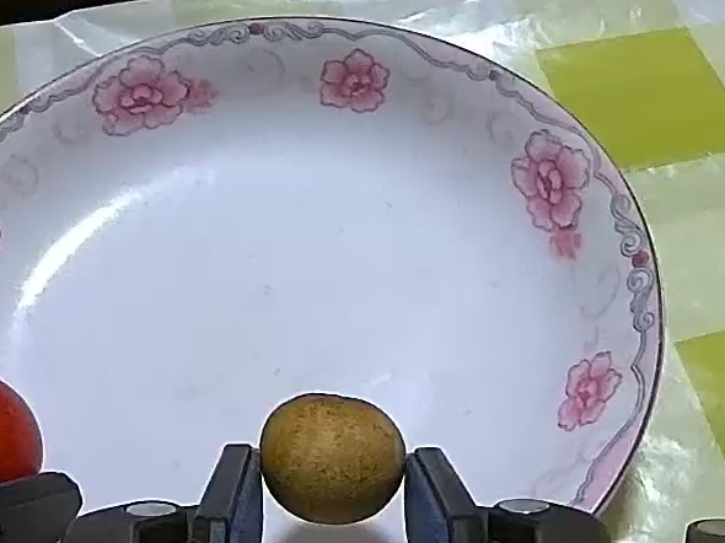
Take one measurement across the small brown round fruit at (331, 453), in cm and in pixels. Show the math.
True size ~ 2.0 cm
Edges: (322, 523), (340, 395)
Size in pixels = sqrt((340 - 322)**2 + (523 - 395)**2) = 129 px
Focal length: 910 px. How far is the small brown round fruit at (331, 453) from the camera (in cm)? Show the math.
Distance from the camera = focal length * true size / size in pixels = 910 * 2.0 / 129 = 14.1 cm
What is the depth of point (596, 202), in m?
0.206
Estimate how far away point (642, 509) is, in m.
0.188
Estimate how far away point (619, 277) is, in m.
0.192
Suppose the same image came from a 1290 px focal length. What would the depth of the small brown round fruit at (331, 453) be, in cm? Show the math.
Distance from the camera = focal length * true size / size in pixels = 1290 * 2.0 / 129 = 20.0 cm
